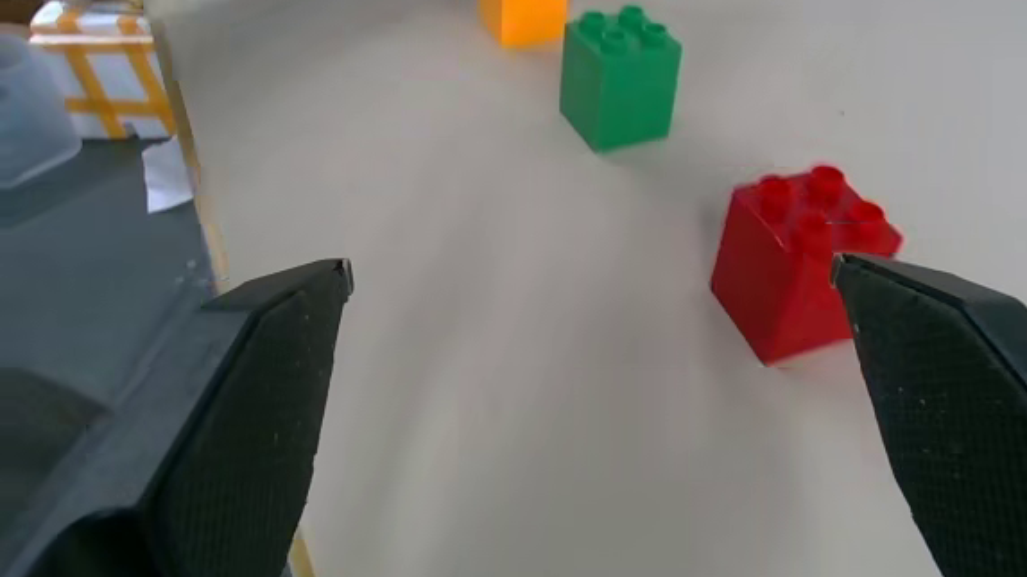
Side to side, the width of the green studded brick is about 4.2 cm.
